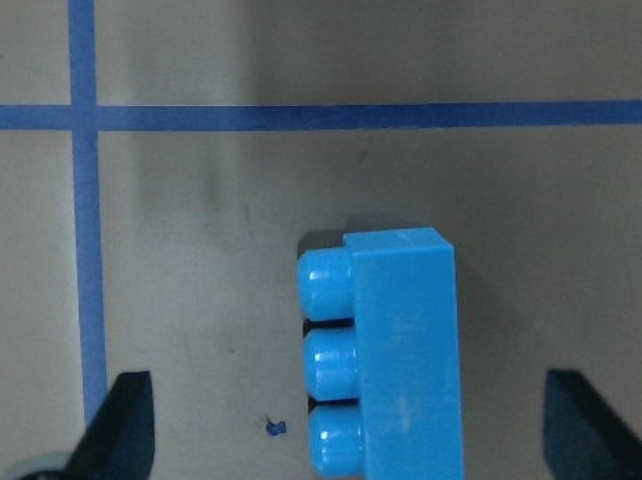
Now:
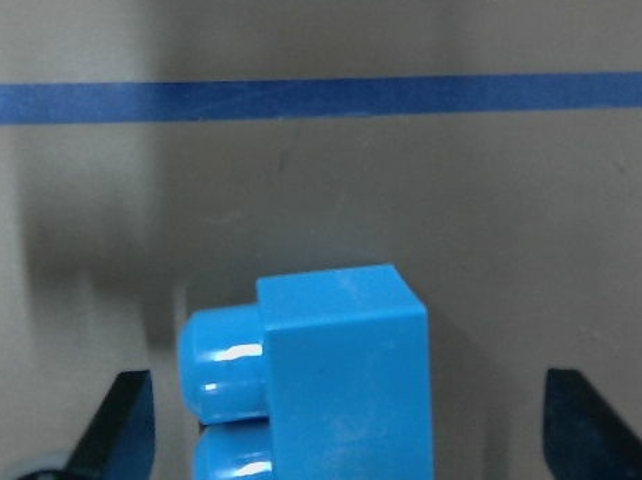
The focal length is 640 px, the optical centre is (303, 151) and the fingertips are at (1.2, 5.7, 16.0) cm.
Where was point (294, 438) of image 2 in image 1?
[370, 328]
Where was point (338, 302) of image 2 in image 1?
[398, 243]
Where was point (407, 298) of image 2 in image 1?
[442, 241]
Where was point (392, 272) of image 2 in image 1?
[433, 231]
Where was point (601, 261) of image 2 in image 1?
[577, 230]
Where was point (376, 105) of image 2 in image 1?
[422, 121]
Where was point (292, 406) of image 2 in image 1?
[368, 306]
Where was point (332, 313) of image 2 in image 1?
[394, 247]
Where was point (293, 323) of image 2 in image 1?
[369, 252]
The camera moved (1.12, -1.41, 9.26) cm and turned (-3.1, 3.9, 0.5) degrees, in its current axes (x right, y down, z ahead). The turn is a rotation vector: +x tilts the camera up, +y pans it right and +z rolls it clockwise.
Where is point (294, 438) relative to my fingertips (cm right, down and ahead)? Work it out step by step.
Same point in image 1: (370, 328)
Lens distortion: small
Corrected for the turn = (370, 328) rotated by (3.1, -3.9, -0.5) degrees = (327, 290)
Shift in y = 290 − 438 = -148 px
Pixels from centre = 290 − 151 = 139 px
Depth = (focal length × move down − pixels from centre × move ahead) ÷ shift = (640 × (-1.41) − 139 × 9.26) ÷ (-148) = (-902.4 − 1287.14) ÷ (-148) = -2189.54 ÷ (-148) = 14.8 cm
Right of the camera = (x − centre x) × depth ÷ focal length = (294 − 303) × 14.8 ÷ 640 = -0.2 cm
Down from the camera = (y − centre y) × depth ÷ focal length = (438 − 151) × 14.8 ÷ 640 = 6.6 cm
Offset = (right, down, depth) − fingertips = (-0.2, 6.6, 14.8) − (1.2, 5.7, 16.0) = (-1.4, 0.9, -1.2) cm
Between the fingers? yes
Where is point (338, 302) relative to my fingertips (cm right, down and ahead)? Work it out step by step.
Same point in image 1: (398, 243)
Lens distortion: small
Corrected for the turn = (398, 243) rotated by (3.1, -3.9, -0.5) degrees = (354, 207)
Shift in y = 207 − 302 = -95 px
Pixels from centre = 207 − 151 = 56 px
Depth = (focal length × move down − pixels from centre × move ahead) ÷ shift = (640 × (-1.41) − 56 × 9.26) ÷ (-95) = (-902.4 − 518.56) ÷ (-95) = -1420.96 ÷ (-95) = 15.0 cm
Right of the camera = (x − centre x) × depth ÷ focal length = (338 − 303) × 15.0 ÷ 640 = 0.8 cm
Down from the camera = (y − centre y) × depth ÷ focal length = (302 − 151) × 15.0 ÷ 640 = 3.5 cm
Offset = (right, down, depth) − fingertips = (0.8, 3.5, 15.0) − (1.2, 5.7, 16.0) = (-0.4, -2.2, -1.0) cm
Between the fingers? no
